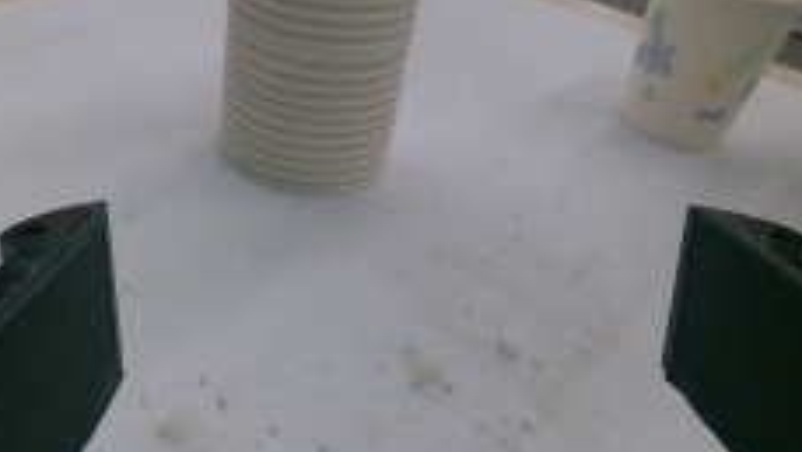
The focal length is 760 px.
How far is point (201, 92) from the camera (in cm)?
36.1
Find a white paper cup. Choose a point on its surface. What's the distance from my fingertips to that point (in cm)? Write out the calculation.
Where the fingertips would meet: pixel (390, 291), depth ≈ 11.4 cm
White paper cup: pixel (726, 8), depth ≈ 34.0 cm
Ahead = object depth − fingertip depth = 34.0 − 11.4 = 22.6 cm
Right of the fingertips ≈ 17.1 cm
Down from the fingertips ≈ -11.2 cm
Total distance = √(ahead² + right² + down²) = √(22.6² + 17.1² + (-11.2)²) = 30.5 cm
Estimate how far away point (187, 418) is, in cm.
20.1
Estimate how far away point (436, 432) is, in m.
0.209
